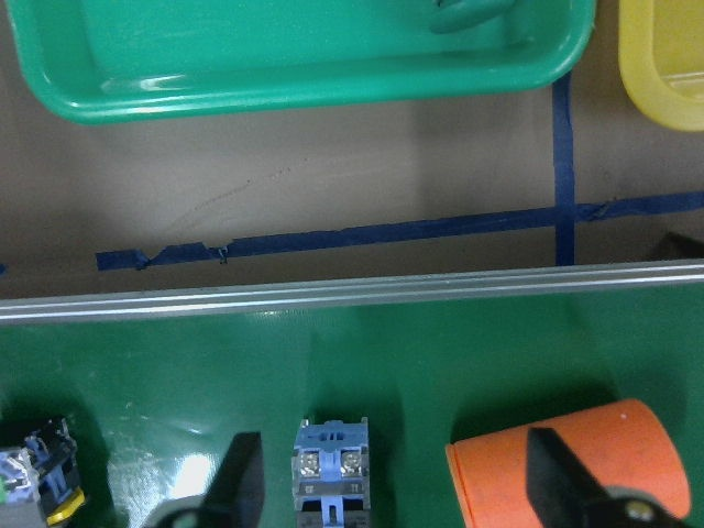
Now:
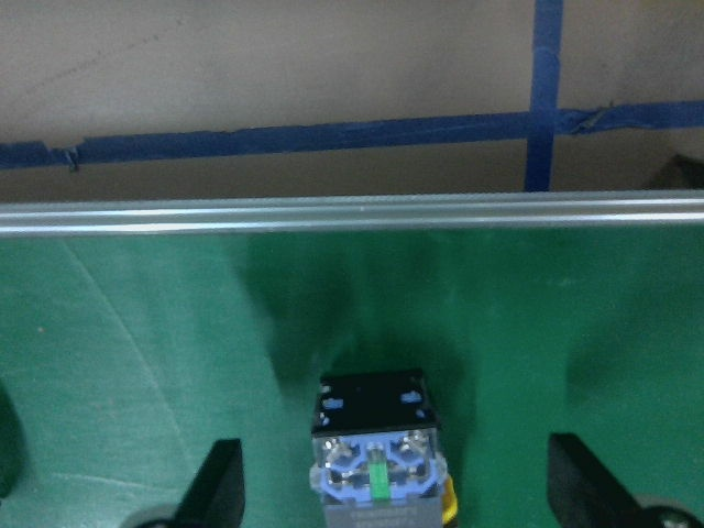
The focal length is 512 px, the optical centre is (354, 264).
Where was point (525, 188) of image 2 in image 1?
[551, 263]
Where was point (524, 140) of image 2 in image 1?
[552, 227]
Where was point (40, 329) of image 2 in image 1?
[229, 373]
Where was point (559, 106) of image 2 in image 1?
[576, 202]
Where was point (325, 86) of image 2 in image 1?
[405, 196]
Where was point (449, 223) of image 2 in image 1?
[510, 290]
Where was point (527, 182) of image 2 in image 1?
[557, 257]
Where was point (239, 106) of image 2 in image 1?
[344, 212]
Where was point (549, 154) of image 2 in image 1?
[572, 236]
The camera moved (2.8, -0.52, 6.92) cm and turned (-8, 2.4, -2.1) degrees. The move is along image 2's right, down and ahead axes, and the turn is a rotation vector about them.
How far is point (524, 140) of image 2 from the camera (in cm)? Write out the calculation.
Match in image 1: (552, 227)
Lens distortion: small
Corrected for the turn = (552, 227) rotated by (8, -2.4, 2.1) degrees = (534, 162)
Shift in y = 162 - 140 = 22 px
Pixels from centre = 162 - 264 = -102 px
Depth = (focal length · move down - pixels from centre · move ahead) / shift = (512 · (-0.52) - (-102) · 6.92) / 22 = (-266.24 - (-705.84)) / 22 = 439.6 / 22 = 20.0 cm
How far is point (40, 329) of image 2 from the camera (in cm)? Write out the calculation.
Match in image 1: (229, 373)
Lens distortion: small
Corrected for the turn = (229, 373) rotated by (8, -2.4, 2.1) degrees = (206, 296)
Shift in x = 206 - 40 = 166 px
Pixels from centre = 206 - 354 = -148 px
Depth = (focal length · move right - pixels from centre · move ahead) / shift = (512 · 2.8 - (-148) · 6.92) / 166 = (1433.6 - (-1024.16)) / 166 = 2457.76 / 166 = 14.8 cm
